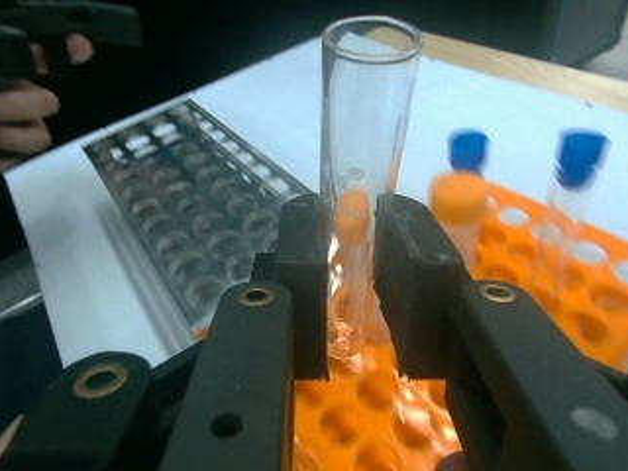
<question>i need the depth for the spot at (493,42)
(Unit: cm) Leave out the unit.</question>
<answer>144</answer>
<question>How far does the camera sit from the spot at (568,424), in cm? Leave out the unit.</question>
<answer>5</answer>
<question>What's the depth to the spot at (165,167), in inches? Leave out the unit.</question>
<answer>12</answer>
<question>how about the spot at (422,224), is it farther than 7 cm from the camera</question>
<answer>yes</answer>
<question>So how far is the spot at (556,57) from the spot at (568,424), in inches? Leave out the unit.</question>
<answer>72</answer>
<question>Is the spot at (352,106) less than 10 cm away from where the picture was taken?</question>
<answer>yes</answer>
